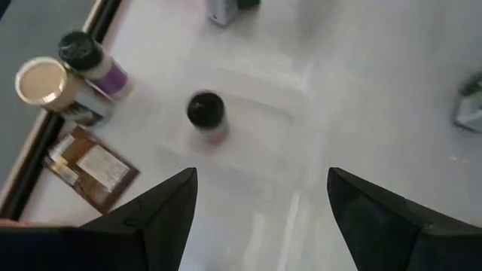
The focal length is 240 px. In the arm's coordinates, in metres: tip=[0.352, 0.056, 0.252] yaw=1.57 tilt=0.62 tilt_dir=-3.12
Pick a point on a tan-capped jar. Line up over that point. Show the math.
Tan-capped jar: at (45, 81)
Spot straight below the gripper: (253, 196)
Error right in the image: about -0.244 m
Error up in the image: about 0.128 m
Image right, in the arm's axes = (cos(yaw), sin(yaw)) = (cos(1.57), sin(1.57)) = (0.001, 1.000)
Image up, in the arm's axes = (-sin(yaw), cos(yaw)) = (-1.000, 0.001)
Move = error right * image right + error up * image up = -0.244 * (0.001, 1.000) + 0.128 * (-1.000, 0.001) = (-0.128, -0.244) m
New position = tip + move = (0.352, 0.056) + (-0.128, -0.244) = (0.224, -0.188) m
Length of the move = sqrt((-0.128)^2 + (-0.244)^2) = 0.276 m
Already lined up (within 0.02 m)? 0.276 >= 0.02, so no
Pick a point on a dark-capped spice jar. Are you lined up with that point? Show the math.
Dark-capped spice jar: at (205, 110)
Spot straight below the gripper: (253, 196)
Error right in the image: about -0.056 m
Error up in the image: about 0.092 m
Image right, in the arm's axes = (cos(yaw), sin(yaw)) = (cos(1.57), sin(1.57)) = (0.001, 1.000)
Image up, in the arm's axes = (-sin(yaw), cos(yaw)) = (-1.000, 0.001)
Move = error right * image right + error up * image up = -0.056 * (0.001, 1.000) + 0.092 * (-1.000, 0.001) = (-0.092, -0.056) m
New position = tip + move = (0.352, 0.056) + (-0.092, -0.056) = (0.260, 0.000) m
Length of the move = sqrt((-0.092)^2 + (-0.056)^2) = 0.108 m
Lined up (within 0.02 m)? 0.108 >= 0.02, so no
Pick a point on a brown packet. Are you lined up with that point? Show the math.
Brown packet: at (91, 169)
Spot straight below the gripper: (253, 196)
Error right in the image: about -0.239 m
Error up in the image: about 0.038 m
Image right, in the arm's axes = (cos(yaw), sin(yaw)) = (cos(1.57), sin(1.57)) = (0.001, 1.000)
Image up, in the arm's axes = (-sin(yaw), cos(yaw)) = (-1.000, 0.001)
Move = error right * image right + error up * image up = -0.239 * (0.001, 1.000) + 0.038 * (-1.000, 0.001) = (-0.038, -0.239) m
New position = tip + move = (0.352, 0.056) + (-0.038, -0.239) = (0.314, -0.183) m
Length of the move = sqrt((-0.038)^2 + (-0.239)^2) = 0.242 m
Lined up (within 0.02 m)? 0.242 >= 0.02, so no
